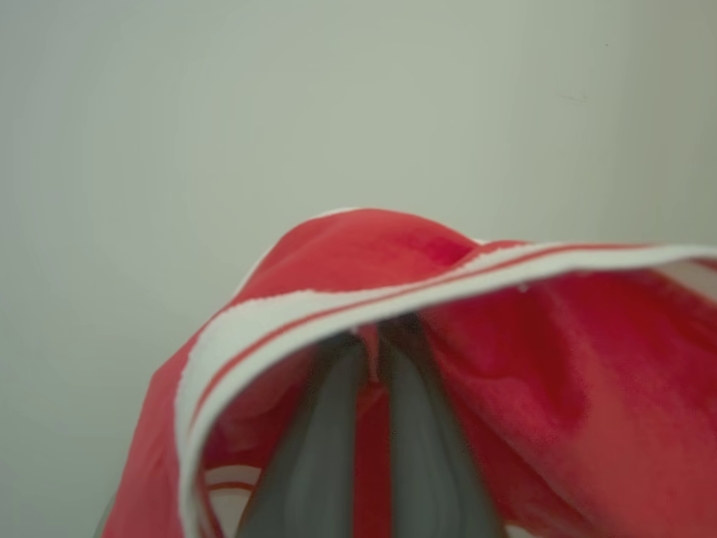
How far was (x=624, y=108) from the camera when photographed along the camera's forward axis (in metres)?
0.63

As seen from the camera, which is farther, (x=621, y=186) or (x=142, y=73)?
(x=621, y=186)

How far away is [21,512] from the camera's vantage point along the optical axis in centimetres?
52.6

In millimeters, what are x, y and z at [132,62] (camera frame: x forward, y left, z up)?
(374, 236, 216)

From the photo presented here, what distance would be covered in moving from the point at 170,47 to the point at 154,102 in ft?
0.20

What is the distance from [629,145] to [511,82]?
0.30 m

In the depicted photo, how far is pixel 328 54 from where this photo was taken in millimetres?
437

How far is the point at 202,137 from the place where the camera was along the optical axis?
425 mm

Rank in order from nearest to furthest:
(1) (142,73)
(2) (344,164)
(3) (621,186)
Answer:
(1) (142,73)
(2) (344,164)
(3) (621,186)

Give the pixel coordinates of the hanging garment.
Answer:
(586, 359)

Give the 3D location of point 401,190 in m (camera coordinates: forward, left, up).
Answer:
(0.542, -0.062, 0.114)

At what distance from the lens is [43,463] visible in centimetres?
51.3

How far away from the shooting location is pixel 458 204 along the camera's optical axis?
23.04 inches

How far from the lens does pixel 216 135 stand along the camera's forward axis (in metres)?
0.43

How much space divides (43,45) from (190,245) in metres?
0.24

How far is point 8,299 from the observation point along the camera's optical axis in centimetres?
41.8

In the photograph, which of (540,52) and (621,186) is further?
(621,186)

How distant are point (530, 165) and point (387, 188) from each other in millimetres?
257
